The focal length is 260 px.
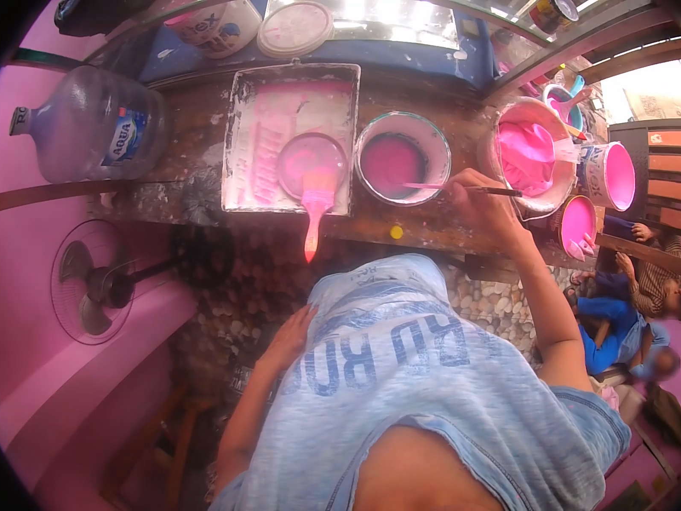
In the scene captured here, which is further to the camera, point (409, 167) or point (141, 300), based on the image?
point (141, 300)

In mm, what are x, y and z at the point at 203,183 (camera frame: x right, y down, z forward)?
(-328, -170, 547)

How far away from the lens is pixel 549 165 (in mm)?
359

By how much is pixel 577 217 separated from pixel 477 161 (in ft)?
0.99

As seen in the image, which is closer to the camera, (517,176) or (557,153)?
(557,153)

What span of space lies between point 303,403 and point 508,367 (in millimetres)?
181

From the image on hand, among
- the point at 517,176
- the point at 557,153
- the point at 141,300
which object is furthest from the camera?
the point at 141,300

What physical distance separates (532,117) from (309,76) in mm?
515

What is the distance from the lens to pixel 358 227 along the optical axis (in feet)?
1.95

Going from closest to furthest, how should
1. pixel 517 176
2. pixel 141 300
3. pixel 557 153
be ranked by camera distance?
pixel 557 153 → pixel 517 176 → pixel 141 300

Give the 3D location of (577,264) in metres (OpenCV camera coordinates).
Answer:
(0.735, 0.028, 0.566)

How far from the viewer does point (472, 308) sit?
4.603 feet

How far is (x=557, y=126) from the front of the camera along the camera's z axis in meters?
0.37

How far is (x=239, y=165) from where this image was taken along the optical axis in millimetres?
540

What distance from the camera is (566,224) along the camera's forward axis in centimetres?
45.6

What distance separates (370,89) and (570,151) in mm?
462

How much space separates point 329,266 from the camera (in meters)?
1.45

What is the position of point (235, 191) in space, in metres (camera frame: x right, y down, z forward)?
(-0.240, -0.144, 0.549)

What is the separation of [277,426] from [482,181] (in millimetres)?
352

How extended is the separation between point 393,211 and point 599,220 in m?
0.73

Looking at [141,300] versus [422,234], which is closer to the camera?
[422,234]

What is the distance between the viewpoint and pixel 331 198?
51.9 centimetres

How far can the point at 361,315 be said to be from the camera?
33.1 cm
